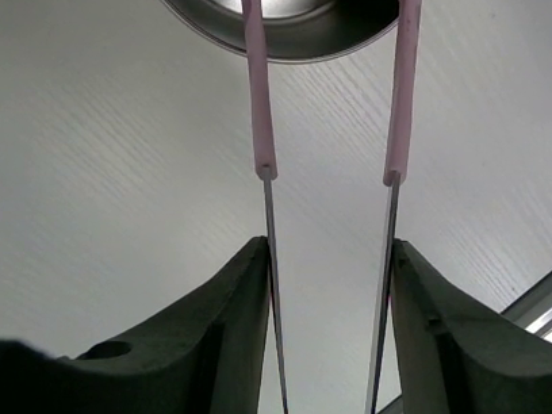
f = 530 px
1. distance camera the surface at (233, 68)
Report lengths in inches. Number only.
9.7
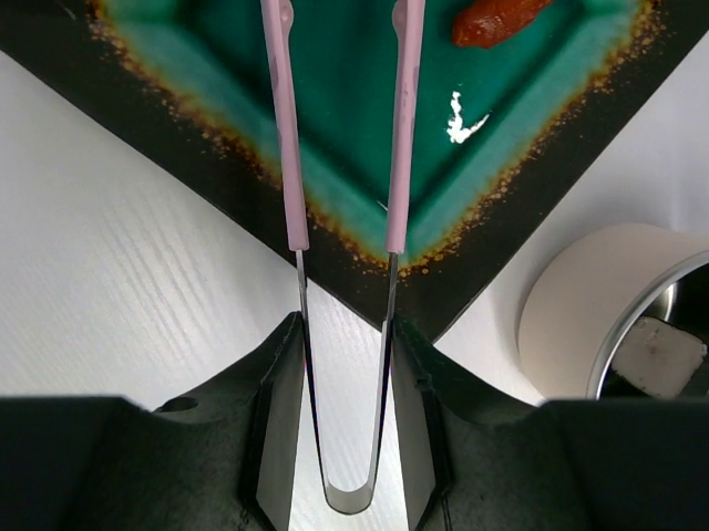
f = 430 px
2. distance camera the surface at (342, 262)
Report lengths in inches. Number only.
7.1
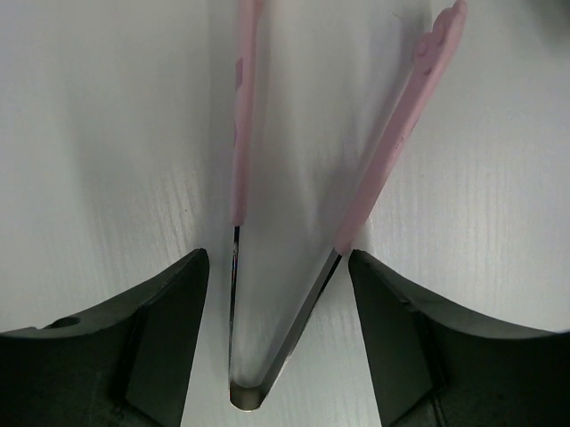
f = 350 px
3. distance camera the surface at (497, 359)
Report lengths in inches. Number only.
2.0
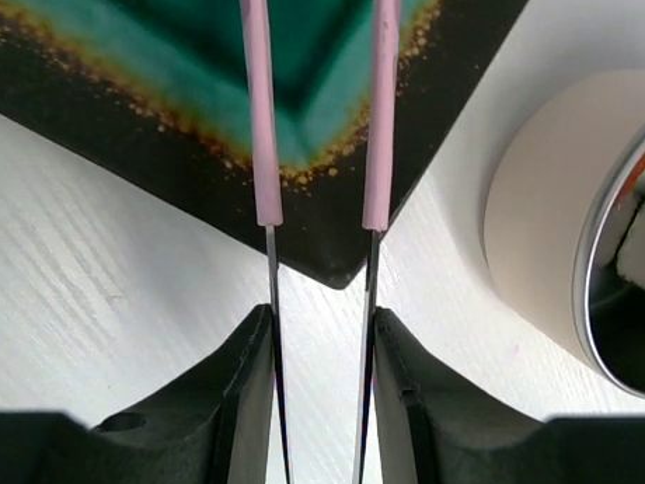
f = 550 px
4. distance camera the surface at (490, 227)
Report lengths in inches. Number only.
8.5
